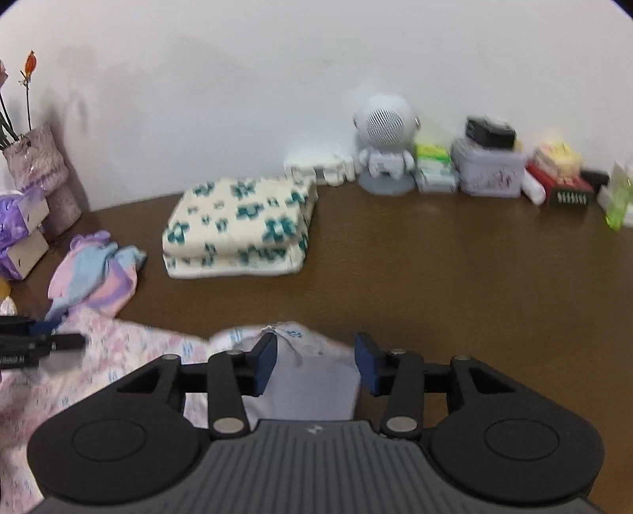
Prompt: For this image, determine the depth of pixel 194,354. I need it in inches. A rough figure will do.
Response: The depth is 8 inches.

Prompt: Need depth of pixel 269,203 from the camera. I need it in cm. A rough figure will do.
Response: About 29 centimeters.

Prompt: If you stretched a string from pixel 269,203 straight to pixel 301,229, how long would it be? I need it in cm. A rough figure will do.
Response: Looks like 4 centimeters.

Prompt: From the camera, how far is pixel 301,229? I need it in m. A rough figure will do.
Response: Approximately 0.29 meters.

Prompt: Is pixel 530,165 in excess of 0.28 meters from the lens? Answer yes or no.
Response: yes

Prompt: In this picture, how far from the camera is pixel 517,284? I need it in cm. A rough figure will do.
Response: The camera is 24 centimeters from pixel 517,284.

